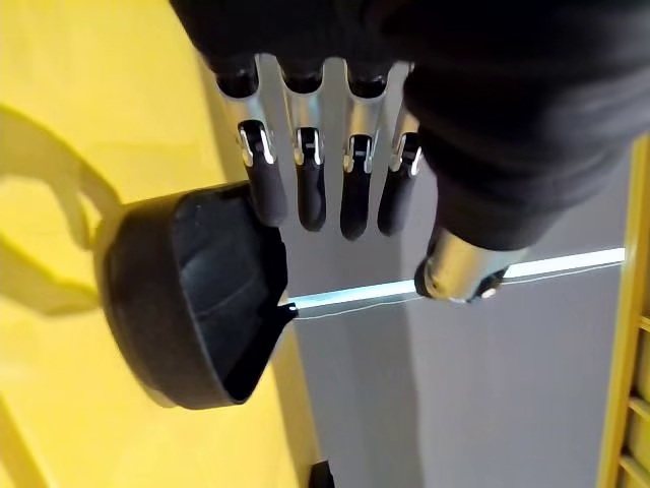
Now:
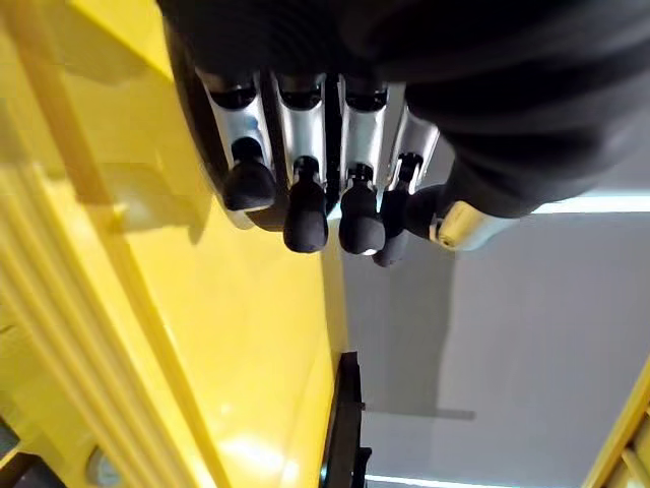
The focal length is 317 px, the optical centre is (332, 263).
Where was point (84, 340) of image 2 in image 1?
out of view
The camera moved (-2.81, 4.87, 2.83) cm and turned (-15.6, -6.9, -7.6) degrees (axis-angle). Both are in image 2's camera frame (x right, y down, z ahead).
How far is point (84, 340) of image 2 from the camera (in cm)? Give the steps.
Match in image 1: out of view, so can't triangulate
Estimated depth ≈ 11.5 cm
